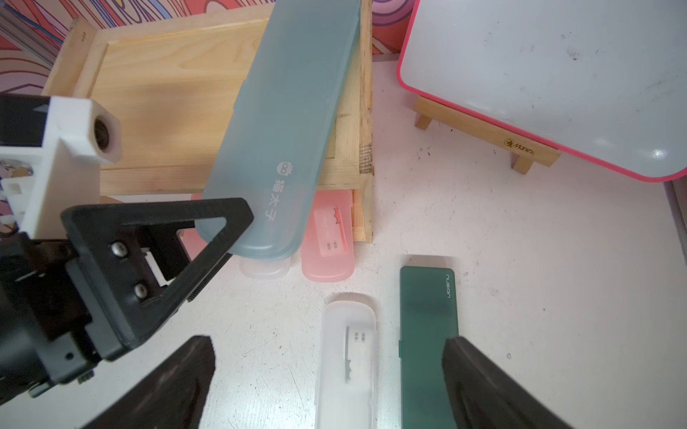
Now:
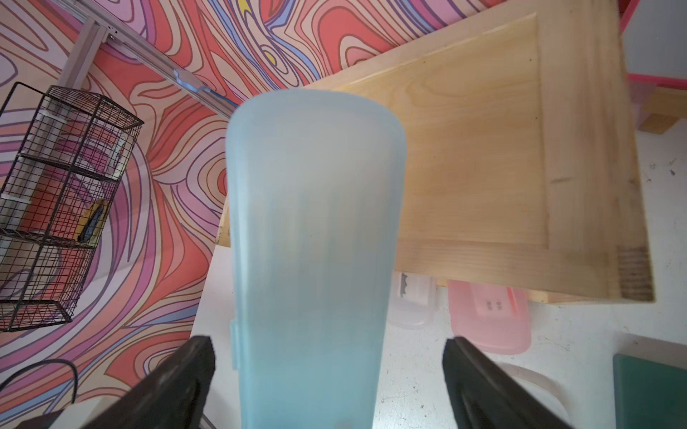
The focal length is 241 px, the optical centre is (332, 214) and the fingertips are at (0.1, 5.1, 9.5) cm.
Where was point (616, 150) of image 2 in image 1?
[363, 91]
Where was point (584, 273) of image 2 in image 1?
[350, 170]
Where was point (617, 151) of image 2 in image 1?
[364, 91]
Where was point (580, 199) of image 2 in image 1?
[350, 125]
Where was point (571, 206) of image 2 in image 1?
[346, 130]
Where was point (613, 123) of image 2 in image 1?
[364, 75]
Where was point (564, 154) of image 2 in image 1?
[345, 98]
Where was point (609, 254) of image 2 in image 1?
[357, 151]
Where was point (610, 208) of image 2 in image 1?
[361, 127]
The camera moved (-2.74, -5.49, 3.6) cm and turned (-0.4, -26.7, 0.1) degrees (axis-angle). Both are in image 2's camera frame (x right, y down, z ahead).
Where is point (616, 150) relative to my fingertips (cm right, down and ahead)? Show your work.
Same point in image 1: (363, 91)
Lens distortion: small
Without the rotation = (363, 91) rotated by (0.4, 26.7, -0.1) degrees = (495, 64)
Parallax in x = 495 - 616 = -121 px
Pixels from centre = 495 - 332 = 163 px
Depth = (focal length * move right - pixels from centre * move ahead) / parallax = (241 * (-2.74) - 163 * 3.6) / (-121) = (-660.34 - 586.8) / (-121) = -1247.14 / (-121) = 10.3 cm
Right of the camera = (x - centre x) * depth / focal length = (616 - 332) * 10.3 / 241 = 12.1 cm
Down from the camera = (y - centre y) * depth / focal length = (150 - 214) * 10.3 / 241 = -2.7 cm
From the fingertips = (right, down, depth) - fingertips = (12.1, -2.7, 10.3) - (0.1, 5.1, 9.5) = (12.0, -7.8, 0.8) cm
Between the fingers? no
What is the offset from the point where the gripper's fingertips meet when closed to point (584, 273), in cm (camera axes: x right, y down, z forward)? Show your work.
Same point in image 1: (350, 170)
Lens distortion: small
Without the rotation = (350, 170) rotated by (0.4, 26.7, -0.1) degrees = (477, 161)
Parallax in y = 161 - 273 = -112 px
Pixels from centre = 161 - 214 = -53 px
Depth = (focal length * move down - pixels from centre * move ahead) / parallax = (241 * (-5.49) - (-53) * 3.6) / (-112) = (-1323.09 - (-190.8)) / (-112) = -1132.29 / (-112) = 10.1 cm
Right of the camera ~ 10.6 cm
Down from the camera ~ 2.3 cm
From the fingertips = (right, down, depth) - fingertips = (10.6, 2.3, 10.1) - (0.1, 5.1, 9.5) = (10.5, -2.8, 0.6) cm
Between the fingers? no
